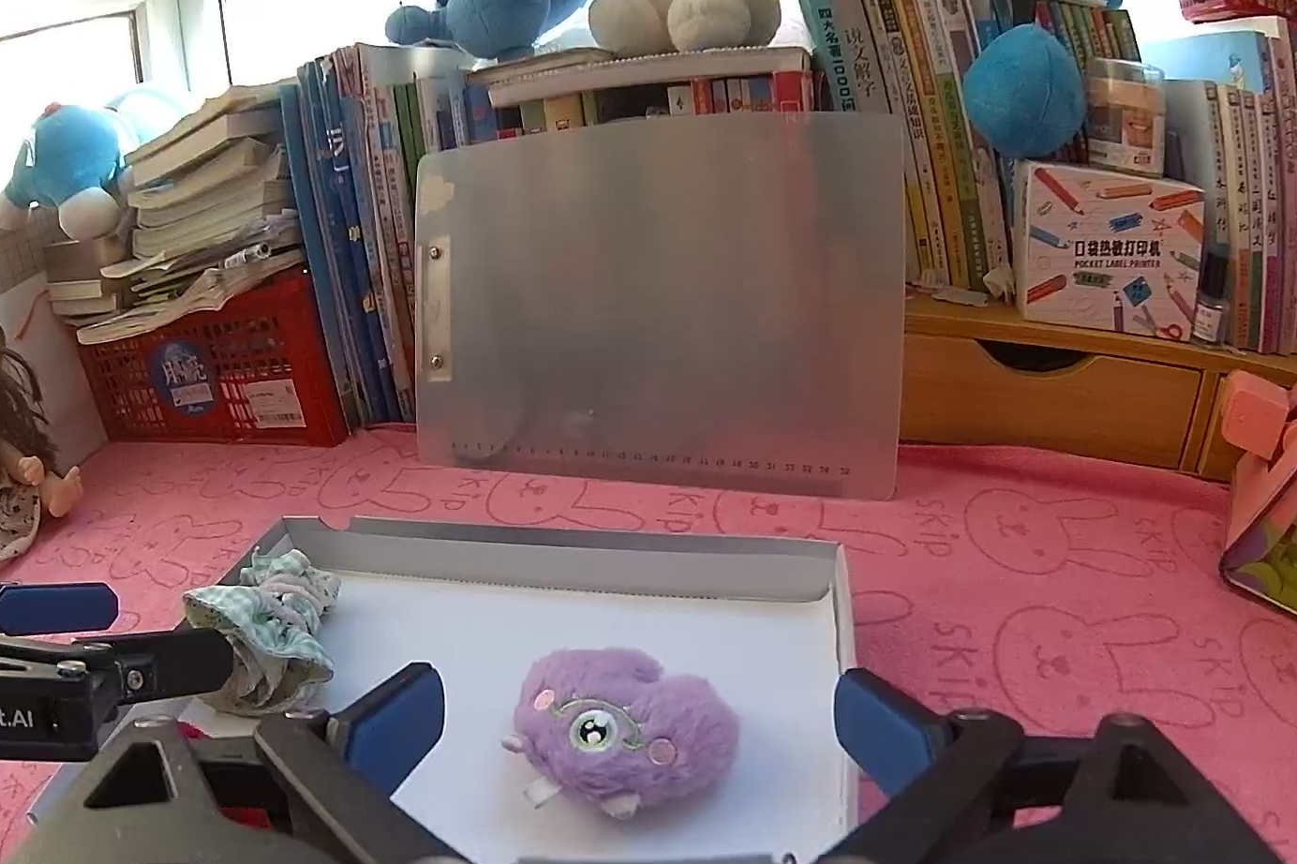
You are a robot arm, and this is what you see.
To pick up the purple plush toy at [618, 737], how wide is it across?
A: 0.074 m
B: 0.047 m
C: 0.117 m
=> A
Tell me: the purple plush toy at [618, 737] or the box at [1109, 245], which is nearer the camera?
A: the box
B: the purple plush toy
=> B
